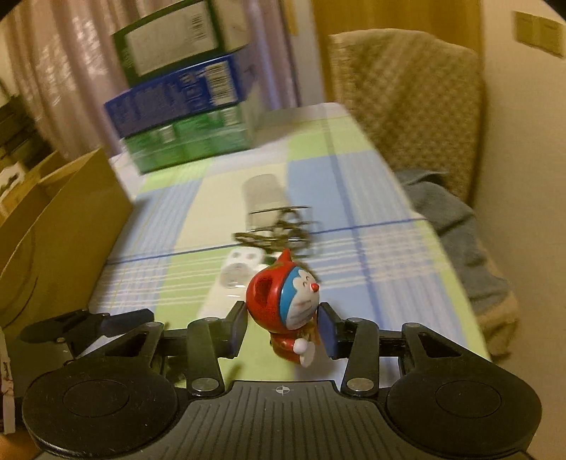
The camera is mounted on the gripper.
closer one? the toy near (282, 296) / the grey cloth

The toy

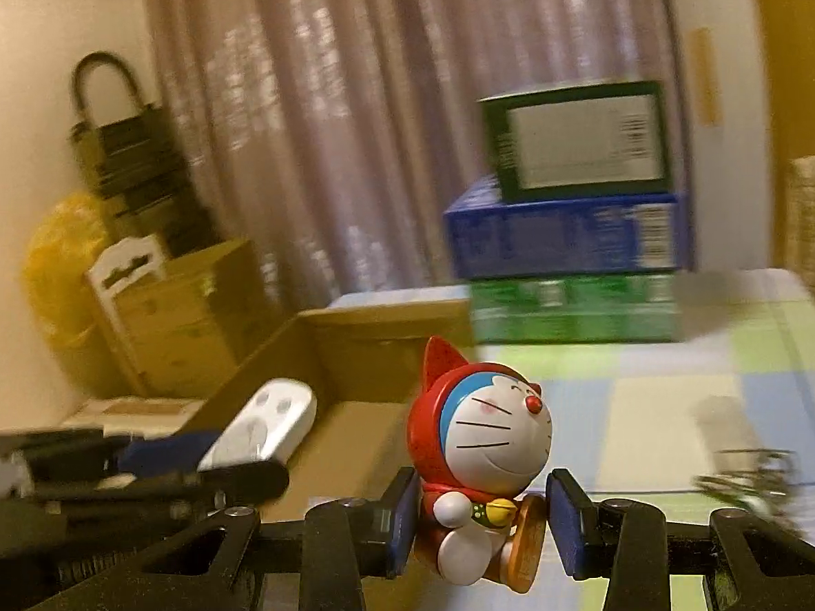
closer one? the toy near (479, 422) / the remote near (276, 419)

The toy

